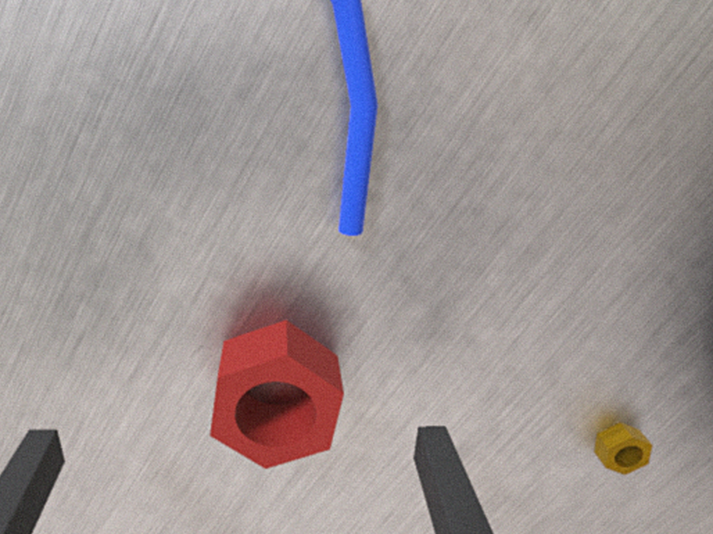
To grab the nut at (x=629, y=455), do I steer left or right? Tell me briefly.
Should be right.

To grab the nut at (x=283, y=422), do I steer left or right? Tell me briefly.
Should be right.

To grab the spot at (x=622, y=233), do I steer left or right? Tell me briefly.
Should be right.

